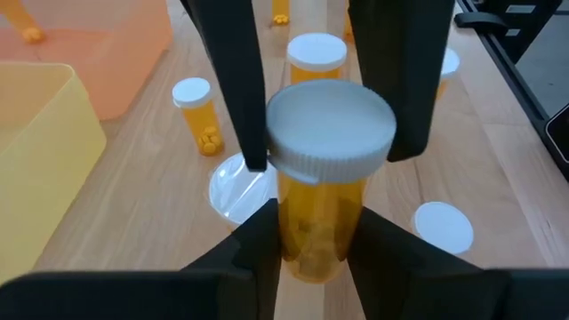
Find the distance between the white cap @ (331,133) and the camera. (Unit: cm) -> 5.3 cm
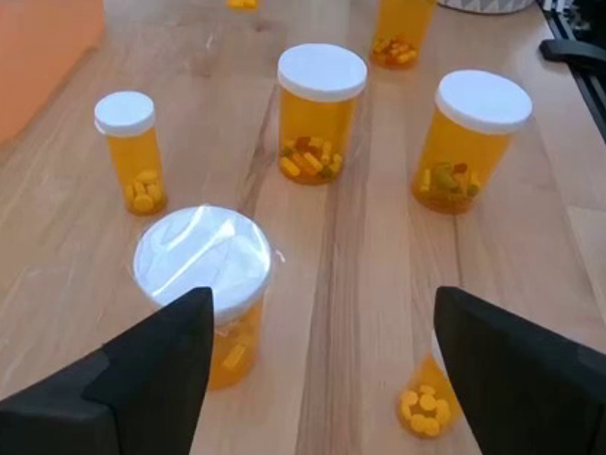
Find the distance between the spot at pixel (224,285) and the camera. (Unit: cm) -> 14.6 cm
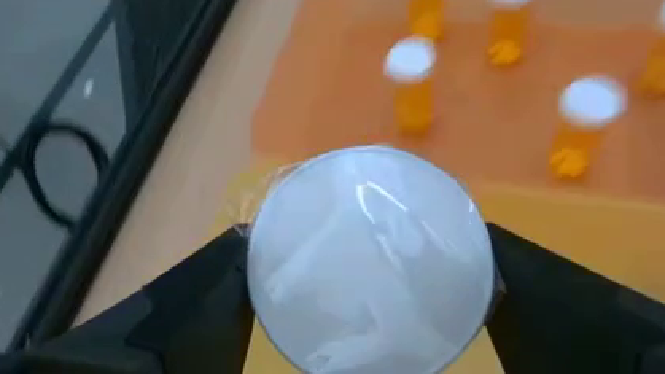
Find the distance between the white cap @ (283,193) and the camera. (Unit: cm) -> 9.4 cm
